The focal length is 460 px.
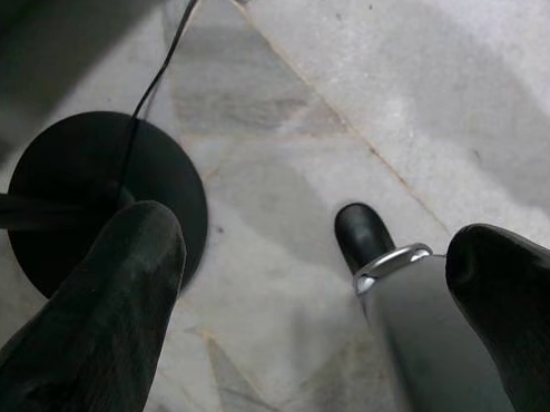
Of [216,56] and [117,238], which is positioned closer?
[117,238]

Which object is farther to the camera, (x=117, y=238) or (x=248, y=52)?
(x=248, y=52)

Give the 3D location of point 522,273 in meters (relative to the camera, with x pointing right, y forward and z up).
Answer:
(0.043, 0.076, -0.012)

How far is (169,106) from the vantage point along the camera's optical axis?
626 mm

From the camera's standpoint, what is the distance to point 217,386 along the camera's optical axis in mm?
652

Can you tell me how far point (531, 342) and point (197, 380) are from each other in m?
0.645

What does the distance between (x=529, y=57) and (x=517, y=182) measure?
159 mm

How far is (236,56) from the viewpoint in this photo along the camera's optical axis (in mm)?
608

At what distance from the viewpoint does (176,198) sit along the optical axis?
0.625 metres

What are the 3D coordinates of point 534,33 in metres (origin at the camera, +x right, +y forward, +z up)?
(0.331, 0.563, 0.219)

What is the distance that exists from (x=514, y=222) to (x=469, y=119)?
5.83 inches

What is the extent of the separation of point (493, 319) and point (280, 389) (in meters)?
0.607

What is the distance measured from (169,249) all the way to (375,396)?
616 millimetres

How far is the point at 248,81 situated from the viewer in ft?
1.999

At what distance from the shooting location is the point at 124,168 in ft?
2.055

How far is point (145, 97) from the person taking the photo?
2.056 ft

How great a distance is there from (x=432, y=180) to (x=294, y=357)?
310mm

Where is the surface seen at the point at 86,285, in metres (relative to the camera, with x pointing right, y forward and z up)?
(-0.028, 0.069, -0.012)

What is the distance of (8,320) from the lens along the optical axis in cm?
70.0

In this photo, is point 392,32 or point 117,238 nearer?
point 117,238

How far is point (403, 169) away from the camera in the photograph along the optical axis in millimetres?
595
